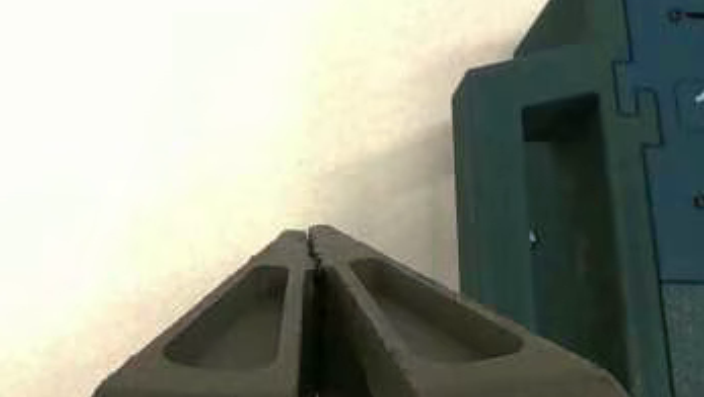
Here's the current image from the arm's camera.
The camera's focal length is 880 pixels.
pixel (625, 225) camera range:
242 millimetres
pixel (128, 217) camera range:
311 millimetres
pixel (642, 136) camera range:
249 millimetres
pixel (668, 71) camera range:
255 millimetres
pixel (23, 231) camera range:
305 millimetres
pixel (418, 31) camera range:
344 millimetres
